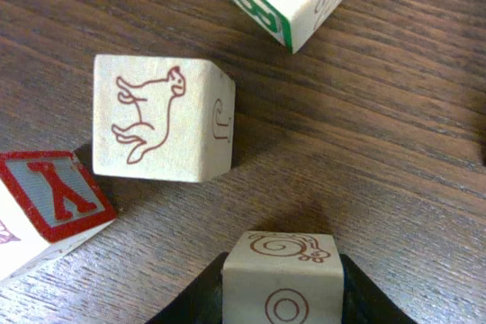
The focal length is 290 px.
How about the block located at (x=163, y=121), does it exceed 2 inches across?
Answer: No.
